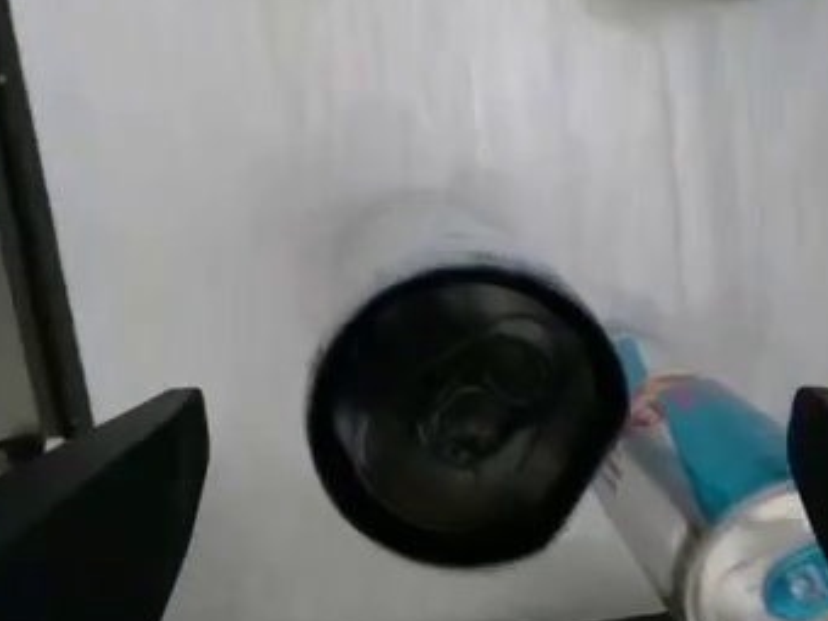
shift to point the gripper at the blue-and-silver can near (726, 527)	Right: 53 mm; down: 52 mm
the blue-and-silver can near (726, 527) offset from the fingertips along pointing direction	47 mm
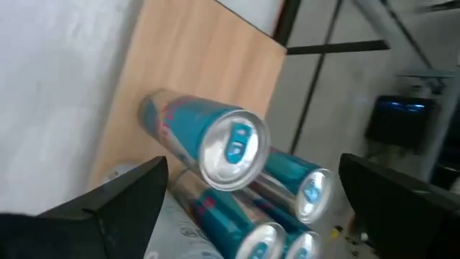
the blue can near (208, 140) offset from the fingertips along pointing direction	36 mm
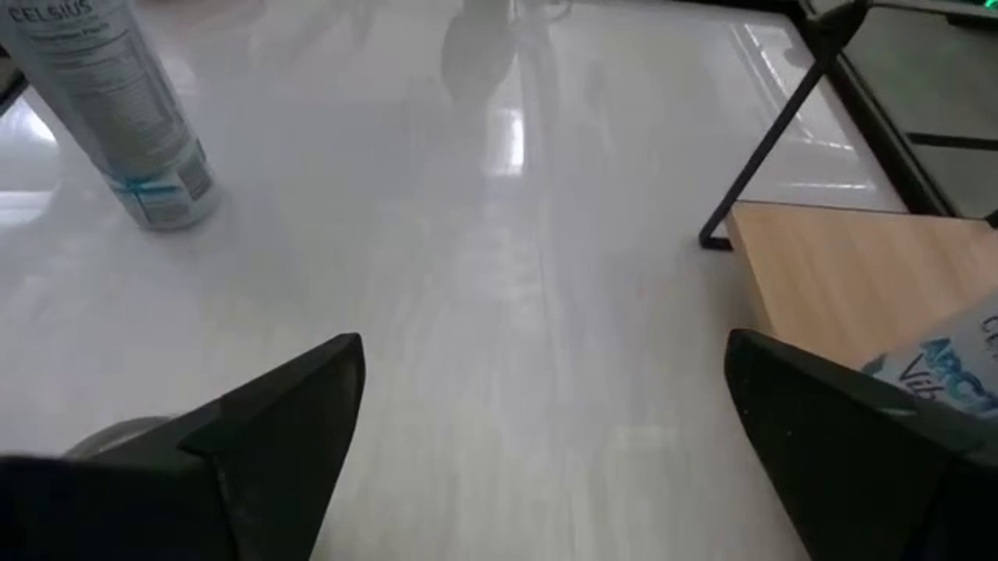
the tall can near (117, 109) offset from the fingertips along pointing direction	172 mm
